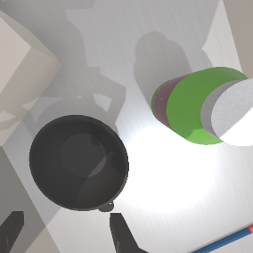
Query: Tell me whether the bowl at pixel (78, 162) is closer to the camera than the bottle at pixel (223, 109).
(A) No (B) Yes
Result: (A) No
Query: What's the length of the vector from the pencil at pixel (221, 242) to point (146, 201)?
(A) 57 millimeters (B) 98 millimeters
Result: (B) 98 millimeters
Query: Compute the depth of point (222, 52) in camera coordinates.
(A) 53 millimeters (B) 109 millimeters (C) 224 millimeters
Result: (C) 224 millimeters
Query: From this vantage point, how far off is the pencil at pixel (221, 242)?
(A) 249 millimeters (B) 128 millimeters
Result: (A) 249 millimeters
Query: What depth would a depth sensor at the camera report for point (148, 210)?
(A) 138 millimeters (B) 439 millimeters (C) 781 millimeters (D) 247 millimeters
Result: (D) 247 millimeters
